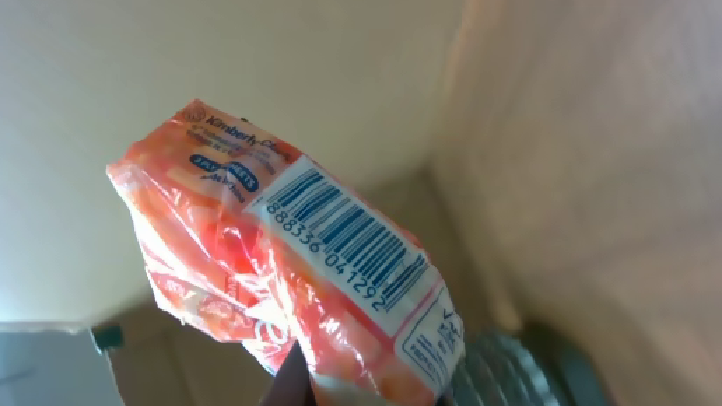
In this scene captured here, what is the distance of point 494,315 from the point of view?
0.80 meters

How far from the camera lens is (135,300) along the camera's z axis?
92.0cm

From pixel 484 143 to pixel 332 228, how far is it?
436mm

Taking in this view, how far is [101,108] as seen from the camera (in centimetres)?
32.4

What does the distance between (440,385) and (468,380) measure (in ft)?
1.47

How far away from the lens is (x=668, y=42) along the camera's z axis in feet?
0.64

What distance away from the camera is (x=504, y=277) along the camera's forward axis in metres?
0.63

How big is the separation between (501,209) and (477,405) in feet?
0.68

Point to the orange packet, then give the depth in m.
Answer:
(217,240), 0.079 m

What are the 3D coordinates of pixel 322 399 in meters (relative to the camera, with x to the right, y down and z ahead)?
(-0.006, 0.030, 0.070)

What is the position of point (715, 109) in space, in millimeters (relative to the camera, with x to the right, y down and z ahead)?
(146, -38, 185)

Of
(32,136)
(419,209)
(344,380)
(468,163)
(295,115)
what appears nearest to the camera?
(344,380)

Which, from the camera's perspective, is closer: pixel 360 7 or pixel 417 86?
pixel 360 7

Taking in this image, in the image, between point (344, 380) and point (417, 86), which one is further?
point (417, 86)

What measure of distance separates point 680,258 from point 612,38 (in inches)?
4.91

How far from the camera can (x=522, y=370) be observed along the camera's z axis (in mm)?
460

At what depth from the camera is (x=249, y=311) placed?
90 mm

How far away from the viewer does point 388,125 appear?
0.60 metres
